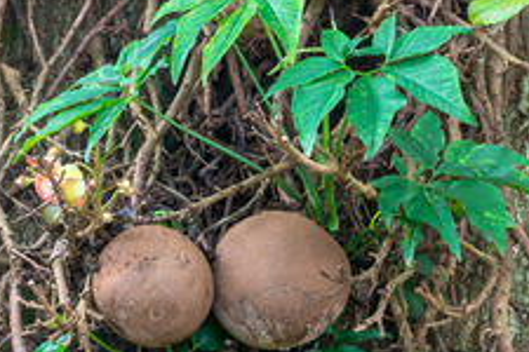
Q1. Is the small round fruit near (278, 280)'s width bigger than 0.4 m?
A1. no

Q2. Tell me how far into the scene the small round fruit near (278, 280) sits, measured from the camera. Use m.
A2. 2.11 m

